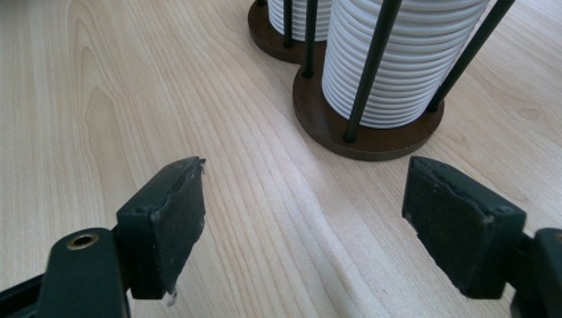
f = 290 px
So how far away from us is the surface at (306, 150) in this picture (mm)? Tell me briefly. The camera depth at the surface at (306, 150) is 199 mm.
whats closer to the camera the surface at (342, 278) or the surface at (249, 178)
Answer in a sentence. Of the surface at (342, 278) and the surface at (249, 178), nearest the camera position is the surface at (342, 278).
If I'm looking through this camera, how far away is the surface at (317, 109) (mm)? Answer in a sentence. The distance from the camera to the surface at (317, 109) is 202 mm.
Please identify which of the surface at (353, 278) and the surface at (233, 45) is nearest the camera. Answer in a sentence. Of the two, the surface at (353, 278) and the surface at (233, 45), the one nearest the camera is the surface at (353, 278).
